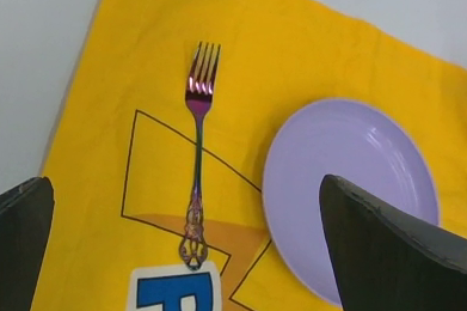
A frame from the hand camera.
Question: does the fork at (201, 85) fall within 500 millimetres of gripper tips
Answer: yes

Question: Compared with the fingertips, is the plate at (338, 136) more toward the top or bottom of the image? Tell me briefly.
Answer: The plate at (338, 136) is nearer the top of the image than the fingertips.

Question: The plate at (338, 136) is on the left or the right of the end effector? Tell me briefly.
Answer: Right!

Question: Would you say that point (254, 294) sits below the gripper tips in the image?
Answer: Yes.

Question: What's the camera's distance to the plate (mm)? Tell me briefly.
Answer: That's 471 millimetres.

